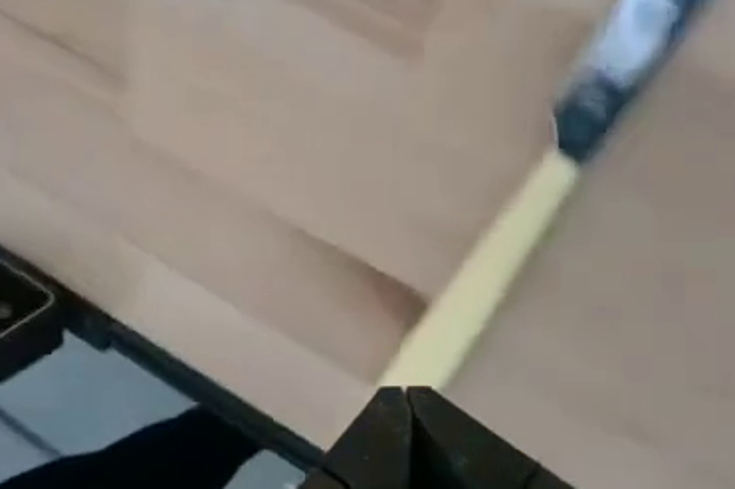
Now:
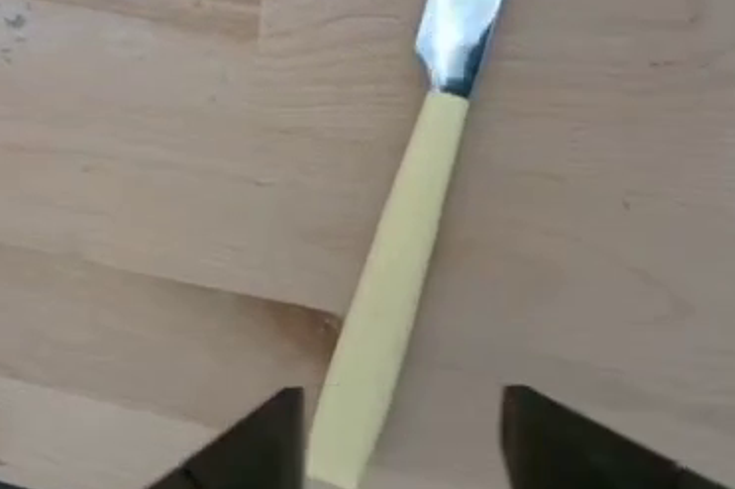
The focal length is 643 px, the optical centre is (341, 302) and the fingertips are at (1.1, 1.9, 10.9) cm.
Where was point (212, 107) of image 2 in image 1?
[370, 104]
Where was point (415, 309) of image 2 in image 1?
[491, 314]
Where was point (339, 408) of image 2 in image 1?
[414, 371]
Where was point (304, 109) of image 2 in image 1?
[440, 127]
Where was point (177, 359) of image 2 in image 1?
[293, 291]
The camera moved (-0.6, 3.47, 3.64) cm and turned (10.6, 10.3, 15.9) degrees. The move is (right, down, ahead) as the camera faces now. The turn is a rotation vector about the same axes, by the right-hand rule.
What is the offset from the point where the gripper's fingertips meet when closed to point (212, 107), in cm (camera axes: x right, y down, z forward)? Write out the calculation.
Match in image 1: (370, 104)
Lens distortion: small
Without the rotation = (370, 104) rotated by (-10.6, -10.3, -15.9) degrees = (218, 241)
Parallax in y = 241 - 107 = 134 px
Pixels from centre = 241 - 302 = -61 px
Depth = (focal length * move down - pixels from centre * move ahead) / parallax = (643 * 3.47 - (-61) * 3.64) / 134 = (2231.21 - (-222.04)) / 134 = 2453.25 / 134 = 18.3 cm
Right of the camera = (x - centre x) * depth / focal length = (212 - 341) * 18.3 / 643 = -3.7 cm
Down from the camera = (y - centre y) * depth / focal length = (107 - 302) * 18.3 / 643 = -5.5 cm
From the fingertips = (right, down, depth) - fingertips = (-3.7, -5.5, 18.3) - (1.1, 1.9, 10.9) = (-4.8, -7.4, 7.4) cm
Between the fingers? no
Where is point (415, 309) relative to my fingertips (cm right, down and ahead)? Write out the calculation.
Match in image 1: (491, 314)
Lens distortion: small
Without the rotation = (491, 314) rotated by (-10.6, -10.3, -15.9) degrees = (389, 406)
Parallax in y = 406 - 309 = 97 px
Pixels from centre = 406 - 302 = 104 px
Depth = (focal length * move down - pixels from centre * move ahead) / parallax = (643 * 3.47 - 104 * 3.64) / 97 = (2231.21 - 378.56) / 97 = 1852.65 / 97 = 19.1 cm
Right of the camera = (x - centre x) * depth / focal length = (415 - 341) * 19.1 / 643 = 2.2 cm
Down from the camera = (y - centre y) * depth / focal length = (309 - 302) * 19.1 / 643 = 0.2 cm
From the fingertips = (right, down, depth) - fingertips = (2.2, 0.2, 19.1) - (1.1, 1.9, 10.9) = (1.1, -1.7, 8.2) cm
Between the fingers? no
